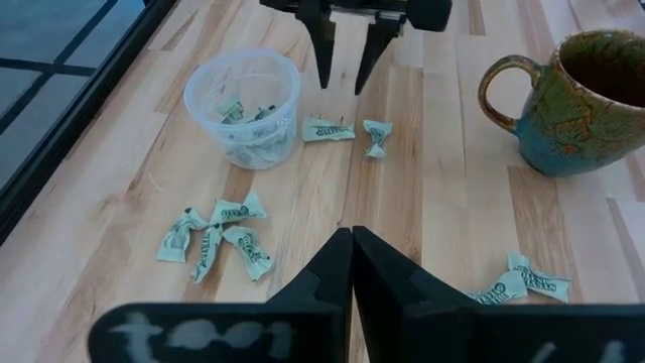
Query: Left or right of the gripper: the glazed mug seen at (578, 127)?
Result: right
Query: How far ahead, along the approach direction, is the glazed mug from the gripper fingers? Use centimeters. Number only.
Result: 16.6
